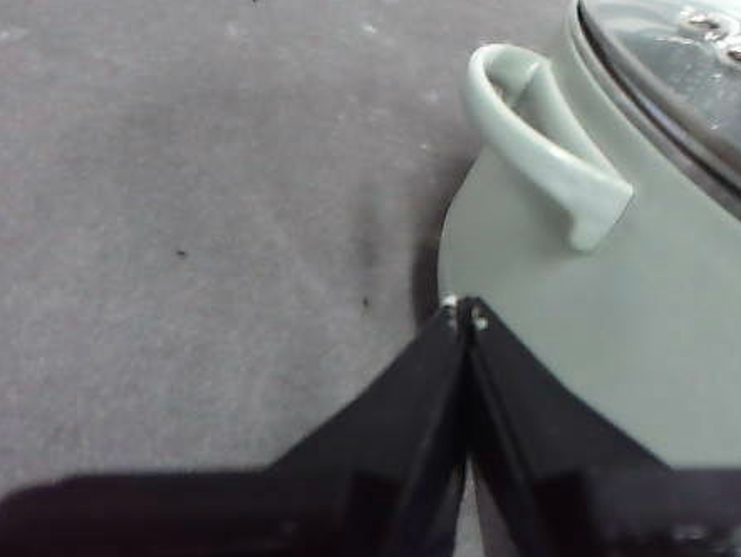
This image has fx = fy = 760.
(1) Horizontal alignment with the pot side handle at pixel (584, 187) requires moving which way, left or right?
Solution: Right
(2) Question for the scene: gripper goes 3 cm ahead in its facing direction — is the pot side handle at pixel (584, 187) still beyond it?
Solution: Yes
